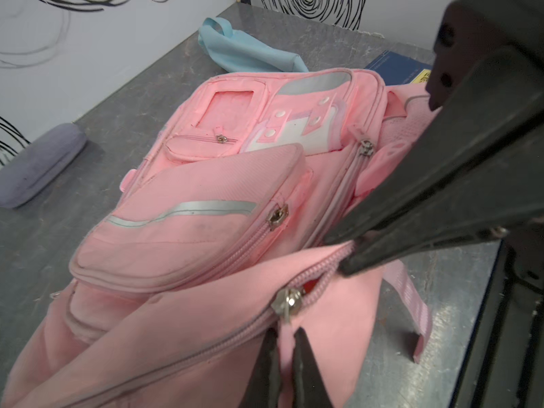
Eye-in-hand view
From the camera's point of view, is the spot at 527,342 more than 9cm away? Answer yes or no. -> yes
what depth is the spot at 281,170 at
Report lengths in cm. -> About 15.6cm.
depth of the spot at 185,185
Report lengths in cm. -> It's roughly 22.5cm from the lens.
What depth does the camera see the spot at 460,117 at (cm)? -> 6.6cm from the camera.
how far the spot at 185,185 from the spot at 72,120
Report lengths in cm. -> That's roughly 47.1cm.
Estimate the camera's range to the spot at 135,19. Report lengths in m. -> The camera is 0.520m from the spot at 135,19.
